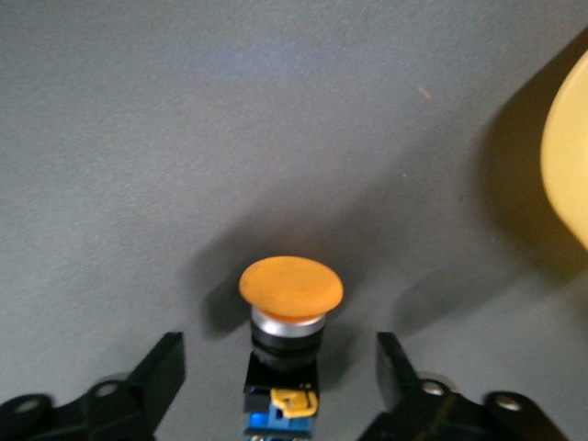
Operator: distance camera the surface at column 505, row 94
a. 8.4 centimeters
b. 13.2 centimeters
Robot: b
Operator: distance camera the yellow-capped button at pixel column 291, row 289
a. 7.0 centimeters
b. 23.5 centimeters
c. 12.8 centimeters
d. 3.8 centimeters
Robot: c
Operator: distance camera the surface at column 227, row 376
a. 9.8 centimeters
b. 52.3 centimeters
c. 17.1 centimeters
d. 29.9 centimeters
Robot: c
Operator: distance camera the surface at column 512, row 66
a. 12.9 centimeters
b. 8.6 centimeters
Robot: a
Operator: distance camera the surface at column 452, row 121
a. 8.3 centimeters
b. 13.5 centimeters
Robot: b
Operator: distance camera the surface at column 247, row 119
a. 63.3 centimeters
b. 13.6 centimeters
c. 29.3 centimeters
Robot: b
